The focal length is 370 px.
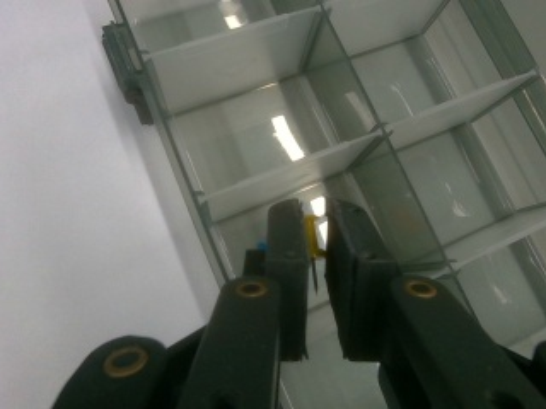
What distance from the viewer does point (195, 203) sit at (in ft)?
0.36

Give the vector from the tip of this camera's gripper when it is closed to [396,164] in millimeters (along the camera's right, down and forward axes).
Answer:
(29, -20, 7)

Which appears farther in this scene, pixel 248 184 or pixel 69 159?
pixel 69 159

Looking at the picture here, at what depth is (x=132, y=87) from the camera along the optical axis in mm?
125

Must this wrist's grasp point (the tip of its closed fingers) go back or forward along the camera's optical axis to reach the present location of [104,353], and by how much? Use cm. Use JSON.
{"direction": "back", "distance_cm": 5.6}

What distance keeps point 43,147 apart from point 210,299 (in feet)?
0.29

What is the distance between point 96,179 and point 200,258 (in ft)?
0.17

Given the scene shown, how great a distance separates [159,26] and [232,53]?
0.06 m

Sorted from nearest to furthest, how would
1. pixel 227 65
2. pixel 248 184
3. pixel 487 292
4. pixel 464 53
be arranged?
1. pixel 248 184
2. pixel 227 65
3. pixel 487 292
4. pixel 464 53

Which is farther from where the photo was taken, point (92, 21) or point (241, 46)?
point (92, 21)

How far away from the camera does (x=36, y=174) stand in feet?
0.48

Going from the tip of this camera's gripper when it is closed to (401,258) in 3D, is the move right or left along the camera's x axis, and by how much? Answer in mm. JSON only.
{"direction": "right", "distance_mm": 38}

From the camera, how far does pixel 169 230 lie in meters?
0.15

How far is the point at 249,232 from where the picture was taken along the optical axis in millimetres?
149

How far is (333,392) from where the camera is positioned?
14.1 centimetres

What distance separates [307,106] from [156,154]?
0.07 metres

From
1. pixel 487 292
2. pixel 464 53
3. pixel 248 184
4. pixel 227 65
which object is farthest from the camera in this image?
pixel 464 53

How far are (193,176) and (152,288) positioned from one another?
4.6cm

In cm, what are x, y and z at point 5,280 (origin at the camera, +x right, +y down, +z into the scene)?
(-9.8, 2.8, 13.7)

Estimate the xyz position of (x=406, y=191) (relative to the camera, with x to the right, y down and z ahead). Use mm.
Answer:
(44, -4, 120)

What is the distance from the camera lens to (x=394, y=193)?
5.04 inches

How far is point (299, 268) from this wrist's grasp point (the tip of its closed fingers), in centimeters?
4.9

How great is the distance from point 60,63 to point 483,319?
0.21 metres

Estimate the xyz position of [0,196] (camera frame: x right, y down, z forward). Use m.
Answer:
(-0.104, -0.003, 0.142)

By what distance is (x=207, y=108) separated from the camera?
6.16 inches

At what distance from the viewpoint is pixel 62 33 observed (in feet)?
0.52

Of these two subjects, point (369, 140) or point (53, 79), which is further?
point (53, 79)
